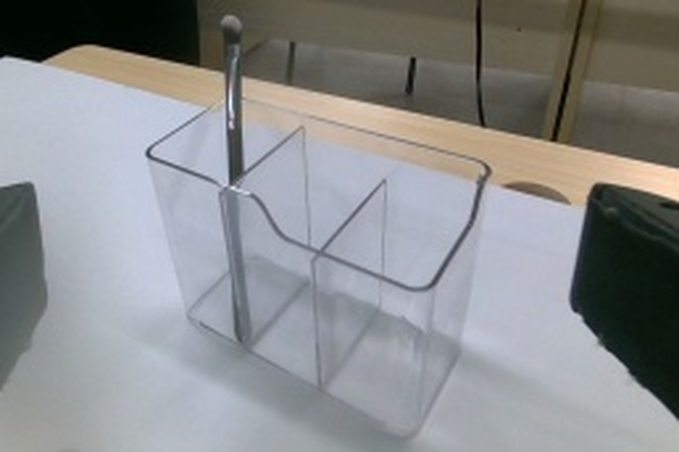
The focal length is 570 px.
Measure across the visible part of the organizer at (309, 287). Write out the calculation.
Physical span ≈ 11.1 cm
Opposite edges: (274, 364), (336, 125)
Span in the image = √((336 - 274)² + (364 - 125)²) = 247 px
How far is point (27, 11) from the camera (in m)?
1.06
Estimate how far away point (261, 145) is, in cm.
27.2
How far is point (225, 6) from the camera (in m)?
1.78
